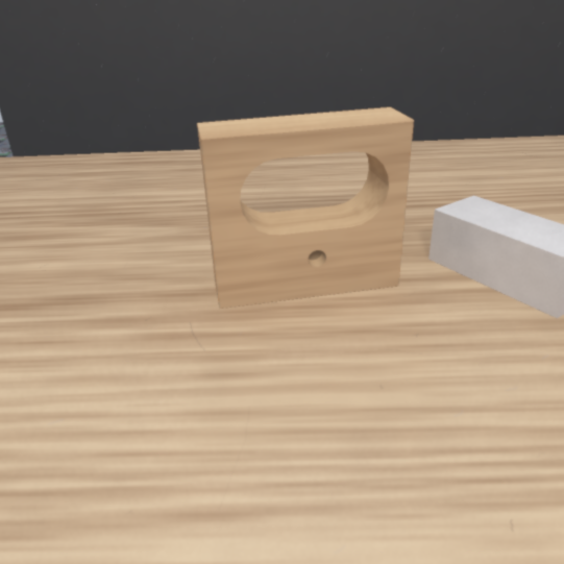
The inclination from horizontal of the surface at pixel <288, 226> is 0 degrees.
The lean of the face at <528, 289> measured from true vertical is 0 degrees.
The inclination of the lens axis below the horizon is 29 degrees.
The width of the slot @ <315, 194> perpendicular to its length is 0.04 metres.
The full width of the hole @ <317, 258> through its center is 0.01 metres.
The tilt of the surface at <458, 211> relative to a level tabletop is 1 degree.
